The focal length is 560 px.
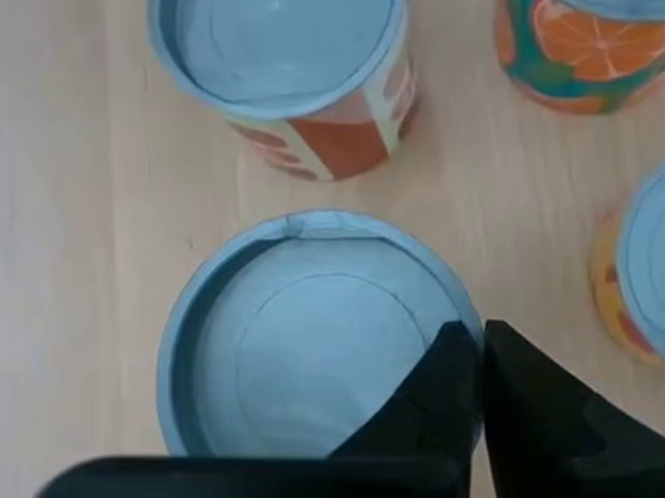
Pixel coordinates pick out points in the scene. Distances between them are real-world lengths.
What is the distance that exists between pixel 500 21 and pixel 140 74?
0.172m

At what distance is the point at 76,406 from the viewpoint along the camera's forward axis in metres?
0.247

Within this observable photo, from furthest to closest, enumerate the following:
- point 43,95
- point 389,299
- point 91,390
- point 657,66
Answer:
point 43,95
point 91,390
point 657,66
point 389,299

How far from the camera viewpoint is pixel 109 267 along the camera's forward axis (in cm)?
25.4

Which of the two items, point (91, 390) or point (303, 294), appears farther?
point (91, 390)

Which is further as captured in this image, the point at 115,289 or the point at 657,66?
the point at 115,289

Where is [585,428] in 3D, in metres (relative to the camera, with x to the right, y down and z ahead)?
(0.029, 0.021, 0.061)

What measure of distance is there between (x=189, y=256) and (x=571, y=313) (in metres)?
0.157

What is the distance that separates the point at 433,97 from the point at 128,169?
0.473 feet

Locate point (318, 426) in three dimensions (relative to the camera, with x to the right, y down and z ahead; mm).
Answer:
(-2, 36, 114)

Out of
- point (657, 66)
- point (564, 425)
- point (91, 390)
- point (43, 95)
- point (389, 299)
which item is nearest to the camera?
point (564, 425)

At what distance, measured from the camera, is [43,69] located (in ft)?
0.913

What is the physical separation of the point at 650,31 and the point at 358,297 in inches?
3.77

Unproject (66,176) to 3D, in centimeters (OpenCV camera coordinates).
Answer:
(-11.6, -3.2, 26.6)

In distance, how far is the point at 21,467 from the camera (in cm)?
24.8

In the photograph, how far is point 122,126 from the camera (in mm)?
264

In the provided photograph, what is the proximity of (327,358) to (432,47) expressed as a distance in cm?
12.3

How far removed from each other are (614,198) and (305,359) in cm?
11.5

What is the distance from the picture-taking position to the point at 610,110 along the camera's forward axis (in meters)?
0.168

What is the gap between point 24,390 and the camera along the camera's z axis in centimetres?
25.4

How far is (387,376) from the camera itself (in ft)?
0.368

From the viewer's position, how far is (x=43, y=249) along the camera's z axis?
10.34 inches

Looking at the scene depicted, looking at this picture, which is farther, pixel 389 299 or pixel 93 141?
pixel 93 141
